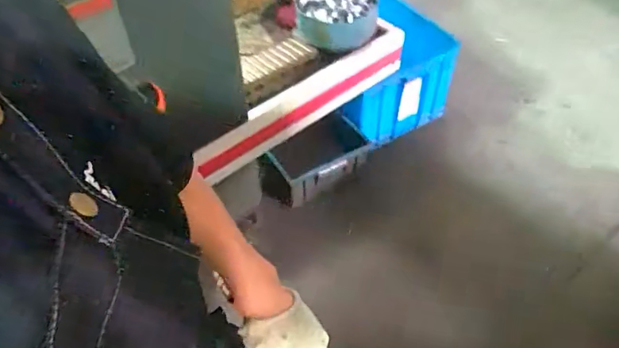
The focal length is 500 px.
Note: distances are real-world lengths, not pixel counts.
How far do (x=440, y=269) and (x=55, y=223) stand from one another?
1.55 m

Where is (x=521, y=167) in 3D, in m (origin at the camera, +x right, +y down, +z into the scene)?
(0.842, -0.024, 1.931)

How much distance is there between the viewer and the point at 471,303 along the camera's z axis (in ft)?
5.13

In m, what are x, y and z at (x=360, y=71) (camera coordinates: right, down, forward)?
(0.126, -0.246, 1.215)

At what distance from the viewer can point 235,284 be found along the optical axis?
1.620 feet

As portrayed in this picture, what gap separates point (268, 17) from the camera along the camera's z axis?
1.48 meters

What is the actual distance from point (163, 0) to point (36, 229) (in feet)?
2.58

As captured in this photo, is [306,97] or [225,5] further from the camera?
[306,97]

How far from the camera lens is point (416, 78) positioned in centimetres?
180.8

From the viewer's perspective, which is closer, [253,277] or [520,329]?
[253,277]

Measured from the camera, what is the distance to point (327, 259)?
66.33 inches

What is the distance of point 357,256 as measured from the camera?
5.584ft

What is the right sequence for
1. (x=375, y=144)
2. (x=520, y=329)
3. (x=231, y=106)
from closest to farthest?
(x=231, y=106)
(x=520, y=329)
(x=375, y=144)

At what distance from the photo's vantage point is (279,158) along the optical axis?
68.69 inches

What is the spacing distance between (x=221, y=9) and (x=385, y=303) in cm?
104.2

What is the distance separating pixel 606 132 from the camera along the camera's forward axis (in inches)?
78.83

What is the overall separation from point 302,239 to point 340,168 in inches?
11.19

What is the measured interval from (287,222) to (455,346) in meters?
0.70

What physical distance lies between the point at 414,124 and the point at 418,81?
201mm

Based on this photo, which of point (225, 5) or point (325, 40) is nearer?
point (225, 5)

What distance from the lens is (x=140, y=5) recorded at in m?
0.94

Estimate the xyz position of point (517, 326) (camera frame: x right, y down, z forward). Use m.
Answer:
(0.653, 0.479, 1.495)

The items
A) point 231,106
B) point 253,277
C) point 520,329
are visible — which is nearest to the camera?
point 253,277
